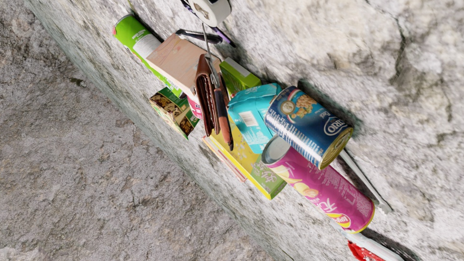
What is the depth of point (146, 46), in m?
1.004
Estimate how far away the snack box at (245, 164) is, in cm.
101.1
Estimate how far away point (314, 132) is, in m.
0.604
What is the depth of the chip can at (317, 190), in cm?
72.8
